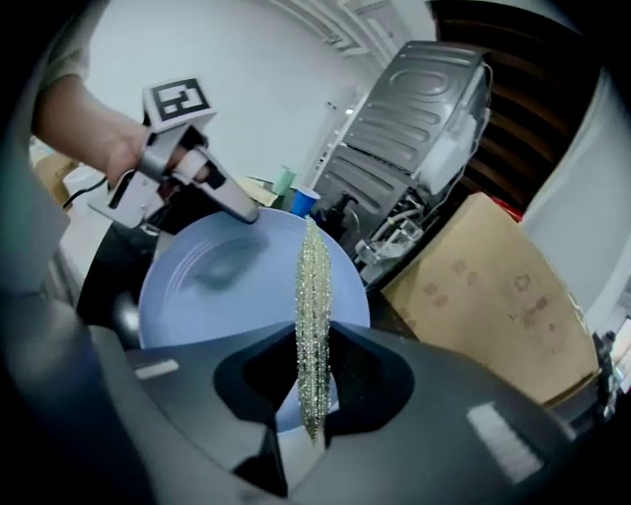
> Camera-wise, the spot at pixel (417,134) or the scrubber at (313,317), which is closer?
The scrubber at (313,317).
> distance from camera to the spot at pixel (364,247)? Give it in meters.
0.198 meters.
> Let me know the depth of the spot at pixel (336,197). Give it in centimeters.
75.7 centimeters.
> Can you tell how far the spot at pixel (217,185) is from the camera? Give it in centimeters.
12.7 centimeters.
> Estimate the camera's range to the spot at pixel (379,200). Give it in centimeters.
59.1 centimeters.
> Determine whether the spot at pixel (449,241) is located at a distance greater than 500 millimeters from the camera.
No.
